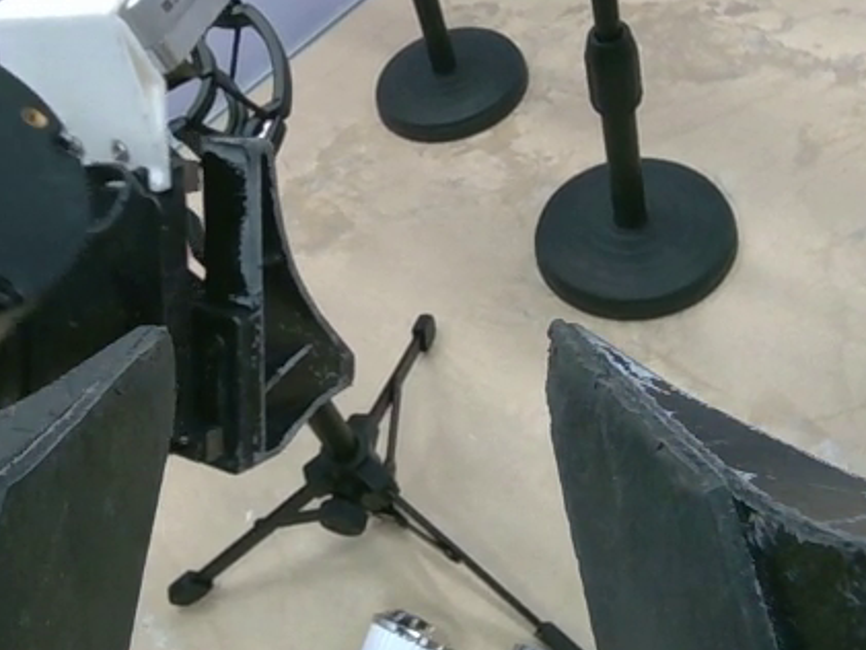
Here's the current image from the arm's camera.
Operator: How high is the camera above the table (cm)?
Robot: 40.8
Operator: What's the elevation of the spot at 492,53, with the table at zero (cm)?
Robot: 1.7
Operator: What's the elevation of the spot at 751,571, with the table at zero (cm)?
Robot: 32.7
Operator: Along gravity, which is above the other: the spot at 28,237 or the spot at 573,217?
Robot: spot at 28,237
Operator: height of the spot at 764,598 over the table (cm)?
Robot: 32.7
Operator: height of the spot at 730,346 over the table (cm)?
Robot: 0.0
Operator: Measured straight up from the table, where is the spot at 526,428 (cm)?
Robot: 0.0
